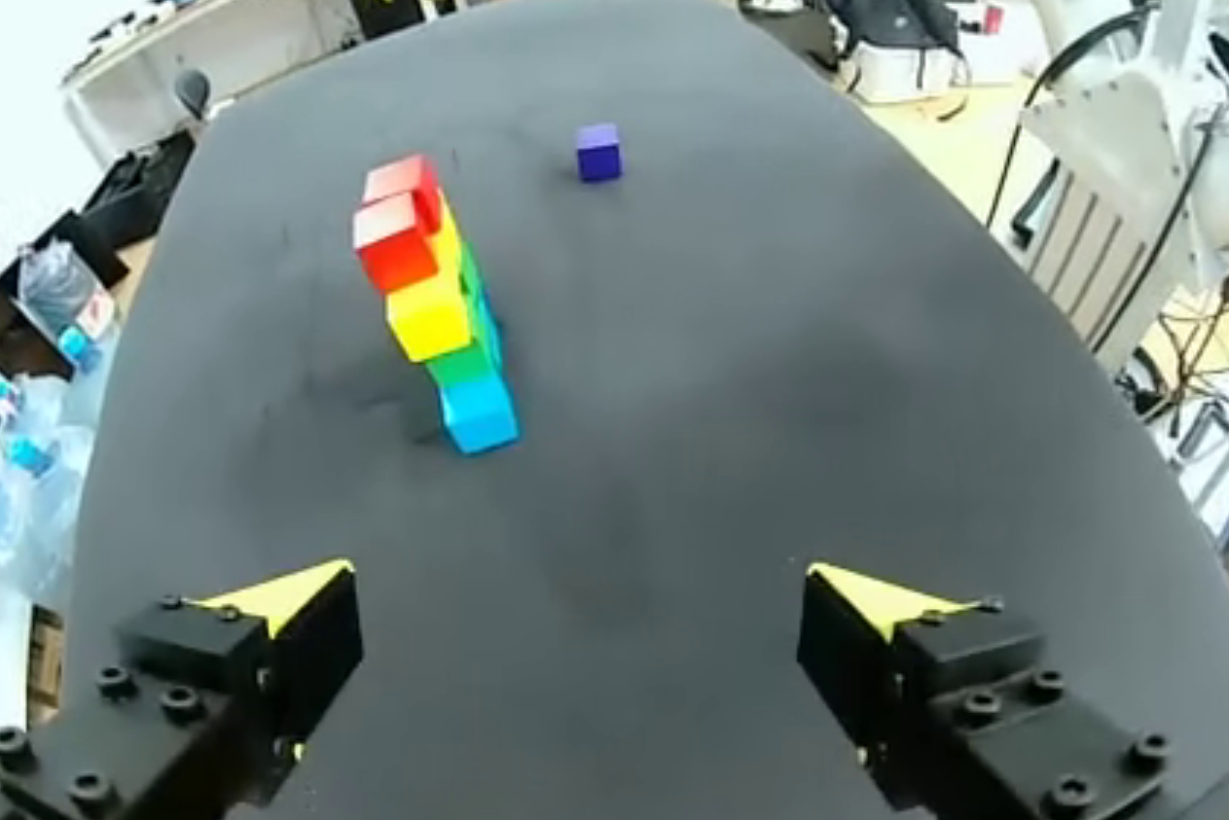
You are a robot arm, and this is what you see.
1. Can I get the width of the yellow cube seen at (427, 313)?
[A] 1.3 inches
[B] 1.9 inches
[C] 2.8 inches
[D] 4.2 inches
[A] 1.3 inches
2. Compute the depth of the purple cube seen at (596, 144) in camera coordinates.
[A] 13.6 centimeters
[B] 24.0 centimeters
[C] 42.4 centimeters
[C] 42.4 centimeters
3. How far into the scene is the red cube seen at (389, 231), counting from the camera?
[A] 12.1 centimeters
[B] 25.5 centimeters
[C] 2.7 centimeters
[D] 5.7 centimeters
[B] 25.5 centimeters
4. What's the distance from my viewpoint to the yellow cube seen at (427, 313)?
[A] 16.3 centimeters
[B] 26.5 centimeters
[B] 26.5 centimeters
